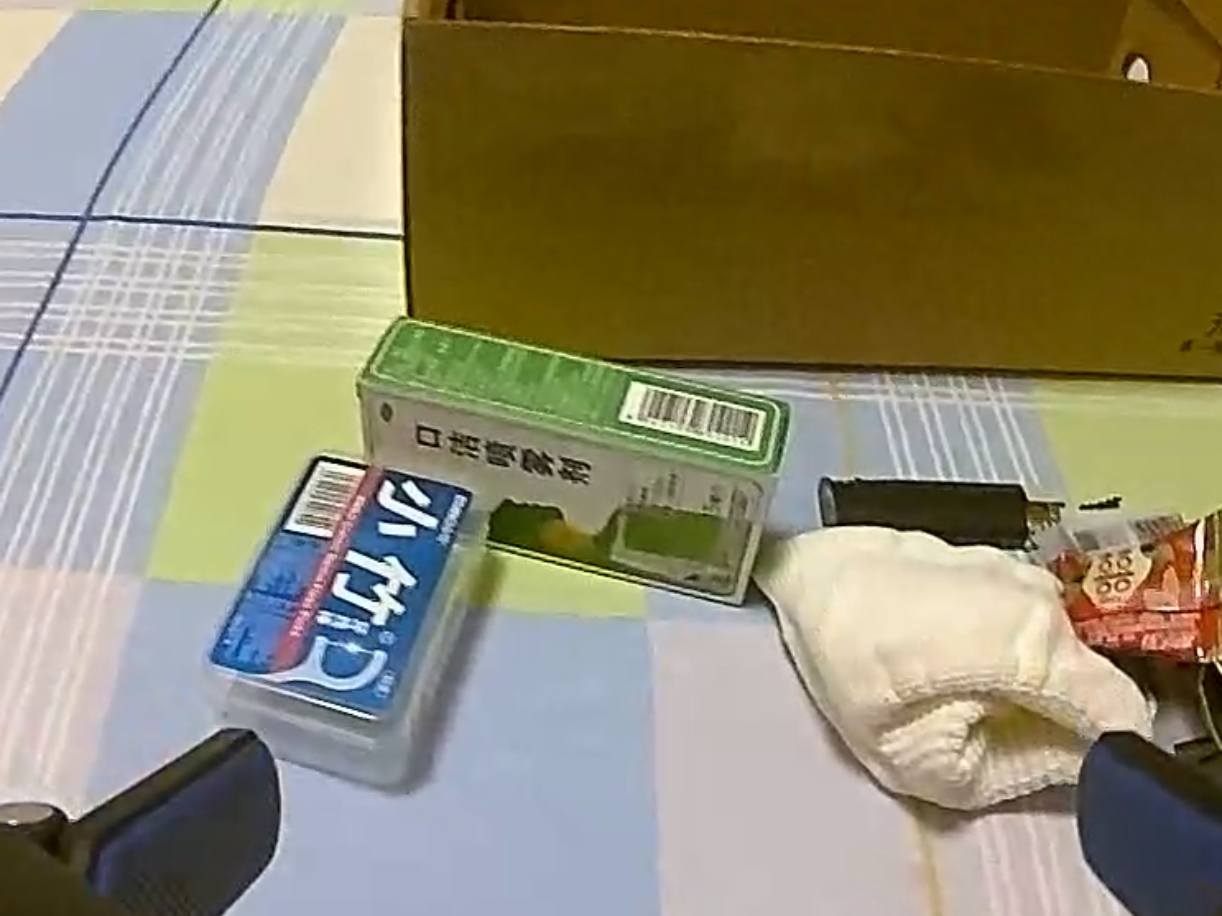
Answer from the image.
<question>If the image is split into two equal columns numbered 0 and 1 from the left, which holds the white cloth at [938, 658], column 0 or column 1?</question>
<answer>Column 1.</answer>
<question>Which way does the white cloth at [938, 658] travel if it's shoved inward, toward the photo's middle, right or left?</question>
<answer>Left.</answer>
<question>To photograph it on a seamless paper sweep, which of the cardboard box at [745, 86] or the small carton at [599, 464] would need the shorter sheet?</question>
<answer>The small carton.</answer>
